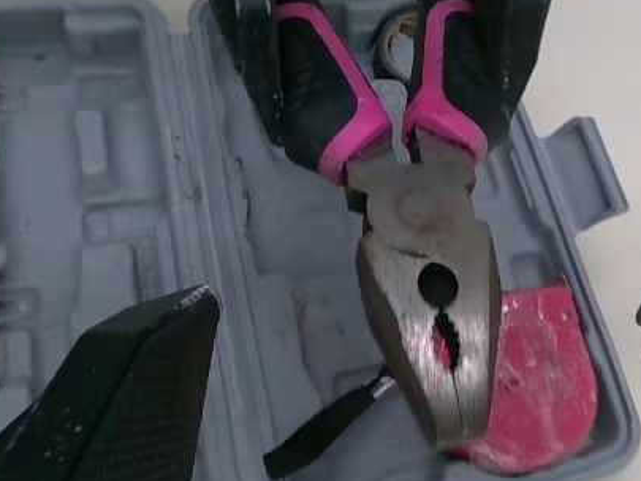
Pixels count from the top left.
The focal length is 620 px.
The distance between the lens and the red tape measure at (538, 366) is 19.3 cm.
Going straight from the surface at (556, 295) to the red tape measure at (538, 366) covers 2.7 cm.
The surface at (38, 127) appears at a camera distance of 22.5 cm.
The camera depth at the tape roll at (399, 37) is 25.0 cm.
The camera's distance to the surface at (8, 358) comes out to 18.8 cm.
